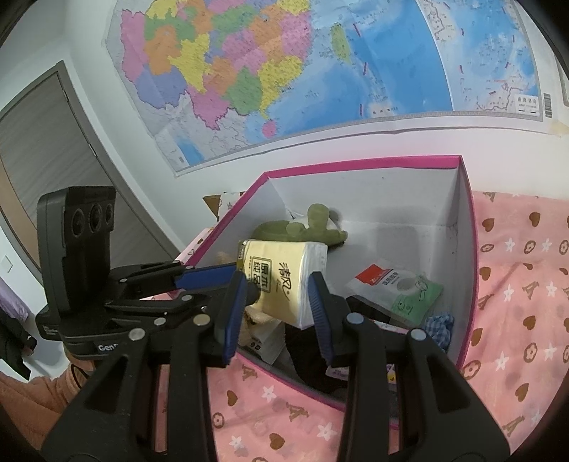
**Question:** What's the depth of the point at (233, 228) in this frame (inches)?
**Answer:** About 12 in.

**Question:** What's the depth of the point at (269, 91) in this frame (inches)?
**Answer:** About 11 in.

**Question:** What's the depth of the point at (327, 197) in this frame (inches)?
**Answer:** About 12 in.

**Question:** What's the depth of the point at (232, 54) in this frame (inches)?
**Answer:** About 10 in.

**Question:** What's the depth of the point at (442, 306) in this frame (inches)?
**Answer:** About 6 in.

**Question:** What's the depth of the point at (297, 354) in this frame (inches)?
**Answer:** About 7 in.

